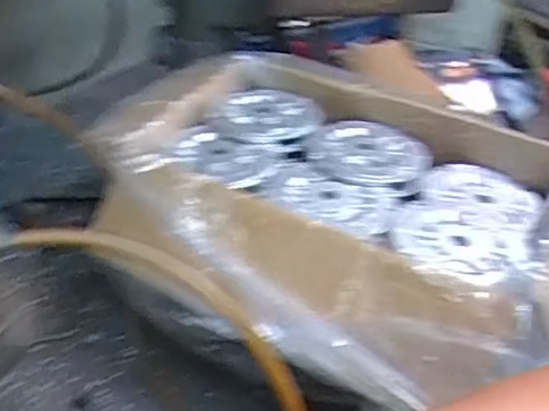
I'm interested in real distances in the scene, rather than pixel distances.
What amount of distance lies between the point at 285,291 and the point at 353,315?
0.222ft

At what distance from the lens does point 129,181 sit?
25.88 inches

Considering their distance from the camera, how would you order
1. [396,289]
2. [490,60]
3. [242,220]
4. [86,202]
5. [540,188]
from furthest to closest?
[490,60], [86,202], [540,188], [242,220], [396,289]

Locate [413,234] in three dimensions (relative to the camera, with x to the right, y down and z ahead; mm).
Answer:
(136, 29, 634)

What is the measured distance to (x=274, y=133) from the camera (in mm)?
762

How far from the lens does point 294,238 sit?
0.60 meters

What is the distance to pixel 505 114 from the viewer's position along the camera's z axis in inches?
43.58

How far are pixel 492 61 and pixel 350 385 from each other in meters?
0.80

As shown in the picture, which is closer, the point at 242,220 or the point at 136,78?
the point at 242,220

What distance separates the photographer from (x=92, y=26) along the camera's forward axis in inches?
45.94

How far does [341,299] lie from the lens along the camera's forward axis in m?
0.57

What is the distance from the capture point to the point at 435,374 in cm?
54.5

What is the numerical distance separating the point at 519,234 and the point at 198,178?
12.95 inches

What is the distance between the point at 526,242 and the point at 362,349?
0.21 m

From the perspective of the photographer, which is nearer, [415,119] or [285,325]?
[285,325]

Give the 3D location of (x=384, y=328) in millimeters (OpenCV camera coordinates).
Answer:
(96, 108, 565)

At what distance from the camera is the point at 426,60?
3.675 feet

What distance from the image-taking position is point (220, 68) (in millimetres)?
813

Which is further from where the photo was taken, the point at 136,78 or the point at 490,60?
the point at 490,60

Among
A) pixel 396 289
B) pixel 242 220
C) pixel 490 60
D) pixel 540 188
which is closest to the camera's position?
pixel 396 289

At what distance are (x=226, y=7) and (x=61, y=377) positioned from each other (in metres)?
0.53

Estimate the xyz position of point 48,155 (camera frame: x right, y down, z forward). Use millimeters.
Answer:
(-346, -76, 986)

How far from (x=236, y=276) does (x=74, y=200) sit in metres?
0.46
